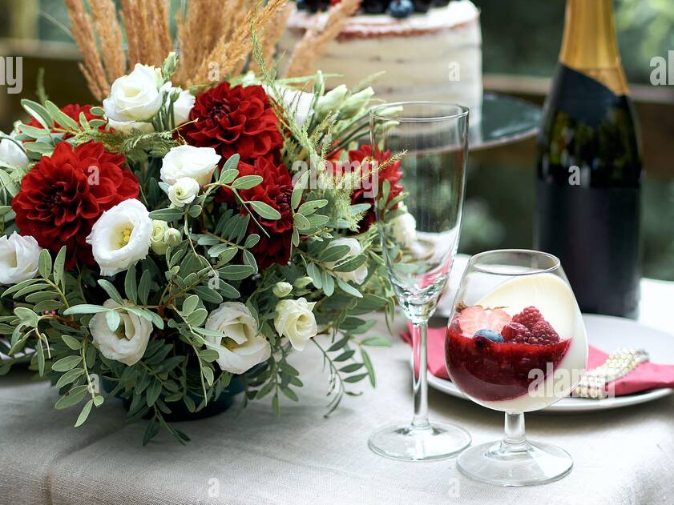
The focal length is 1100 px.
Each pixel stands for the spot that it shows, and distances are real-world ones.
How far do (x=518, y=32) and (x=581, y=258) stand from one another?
414 centimetres

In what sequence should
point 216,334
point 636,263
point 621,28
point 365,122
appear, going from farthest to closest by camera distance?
1. point 621,28
2. point 636,263
3. point 365,122
4. point 216,334

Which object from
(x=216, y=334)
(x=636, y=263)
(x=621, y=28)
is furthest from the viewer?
(x=621, y=28)

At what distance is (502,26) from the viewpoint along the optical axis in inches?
207

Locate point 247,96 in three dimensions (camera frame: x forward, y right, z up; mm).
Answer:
(972, -80, 139)

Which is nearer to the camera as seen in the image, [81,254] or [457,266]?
[81,254]

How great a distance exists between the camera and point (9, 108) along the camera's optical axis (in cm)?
307

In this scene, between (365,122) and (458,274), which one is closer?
(365,122)

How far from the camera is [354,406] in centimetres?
109

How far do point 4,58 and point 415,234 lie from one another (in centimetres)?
229

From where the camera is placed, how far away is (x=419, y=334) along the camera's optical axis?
3.27ft

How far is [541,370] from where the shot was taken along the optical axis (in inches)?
35.5

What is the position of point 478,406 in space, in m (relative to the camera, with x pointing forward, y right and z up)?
(1.09, 0.14, -0.15)

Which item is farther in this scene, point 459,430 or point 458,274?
point 458,274

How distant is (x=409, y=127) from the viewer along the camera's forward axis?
913 mm

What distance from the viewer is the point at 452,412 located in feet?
3.55

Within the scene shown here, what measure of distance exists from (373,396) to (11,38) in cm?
236

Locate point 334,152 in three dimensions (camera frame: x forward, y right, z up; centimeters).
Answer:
(105, 0, 10)

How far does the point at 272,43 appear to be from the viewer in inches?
45.2

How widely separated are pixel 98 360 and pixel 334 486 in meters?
0.24

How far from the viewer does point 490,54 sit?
5279 mm

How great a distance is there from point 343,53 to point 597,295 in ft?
1.43

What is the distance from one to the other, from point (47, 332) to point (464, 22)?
0.74 m
